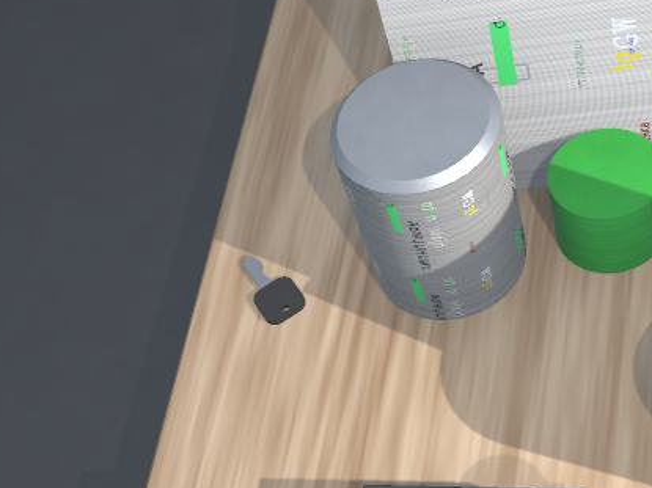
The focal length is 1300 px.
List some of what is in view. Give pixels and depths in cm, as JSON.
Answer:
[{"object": "cylinder", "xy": [608, 200], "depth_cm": 59.5}, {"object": "can", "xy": [432, 187], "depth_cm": 54.4}, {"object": "key", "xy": [274, 294], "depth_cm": 66.0}]

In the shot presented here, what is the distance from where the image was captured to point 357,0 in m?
0.77

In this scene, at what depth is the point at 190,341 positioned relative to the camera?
659 millimetres

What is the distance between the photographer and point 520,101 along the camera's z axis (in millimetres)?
609

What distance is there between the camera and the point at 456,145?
549 millimetres

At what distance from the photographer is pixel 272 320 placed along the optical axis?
2.135 ft

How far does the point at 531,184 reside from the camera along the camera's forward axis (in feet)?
2.17

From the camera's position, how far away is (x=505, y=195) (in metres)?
0.58
